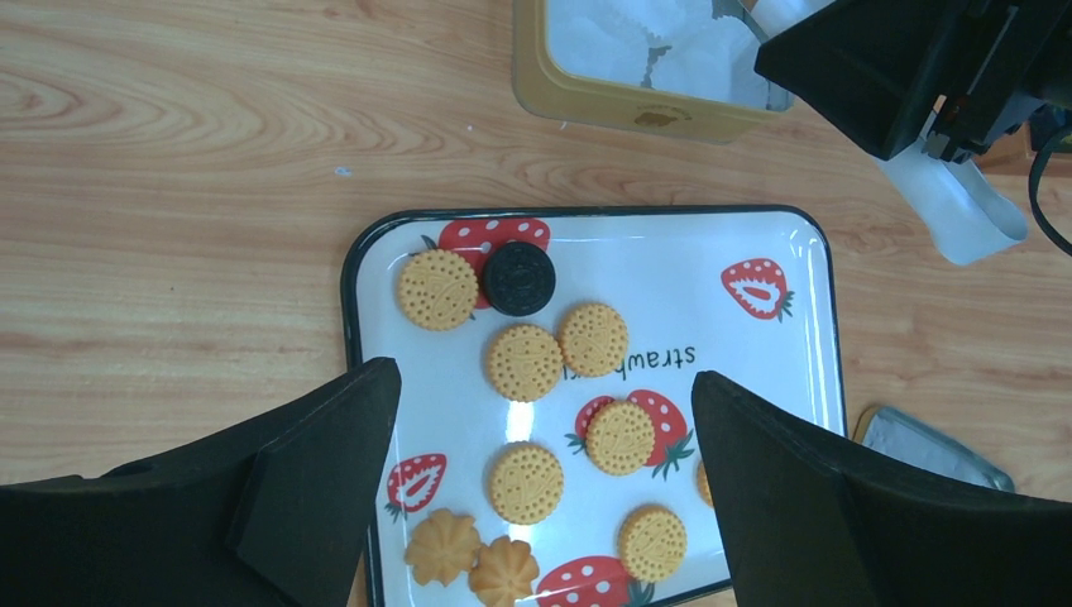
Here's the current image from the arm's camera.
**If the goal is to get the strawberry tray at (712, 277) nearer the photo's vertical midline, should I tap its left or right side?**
right

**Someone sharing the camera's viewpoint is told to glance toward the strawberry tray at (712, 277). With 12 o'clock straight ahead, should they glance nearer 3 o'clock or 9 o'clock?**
3 o'clock

